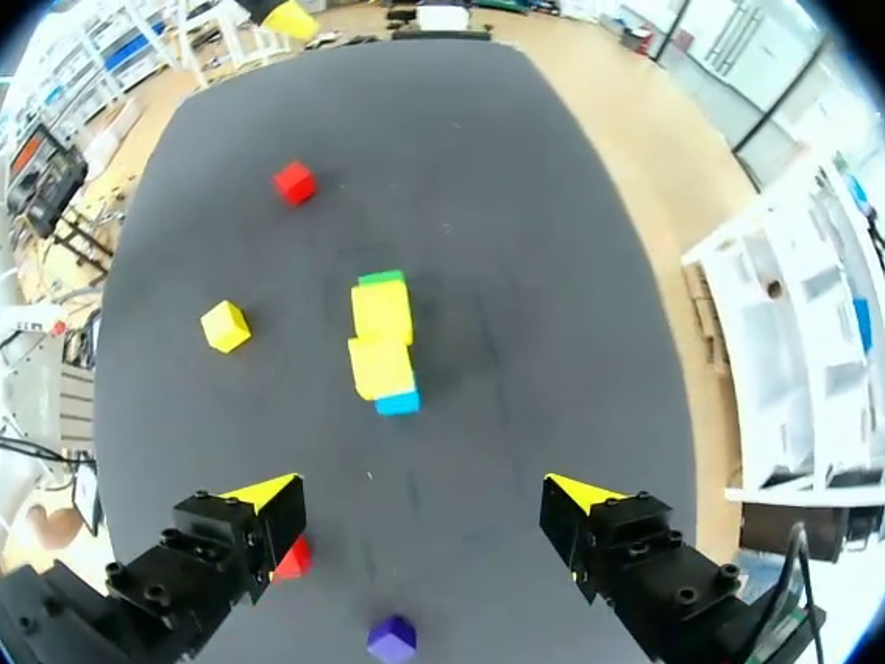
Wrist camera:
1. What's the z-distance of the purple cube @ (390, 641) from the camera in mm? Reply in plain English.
The depth is 191 mm.
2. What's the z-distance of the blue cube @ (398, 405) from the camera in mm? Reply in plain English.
The depth is 240 mm.
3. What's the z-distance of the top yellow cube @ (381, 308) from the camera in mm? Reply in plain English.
The depth is 182 mm.
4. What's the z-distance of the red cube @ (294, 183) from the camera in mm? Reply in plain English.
The depth is 267 mm.
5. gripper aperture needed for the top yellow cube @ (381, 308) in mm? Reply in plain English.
Best guess: 31 mm.
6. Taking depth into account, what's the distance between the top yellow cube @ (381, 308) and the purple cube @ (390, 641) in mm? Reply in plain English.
Estimated: 251 mm.
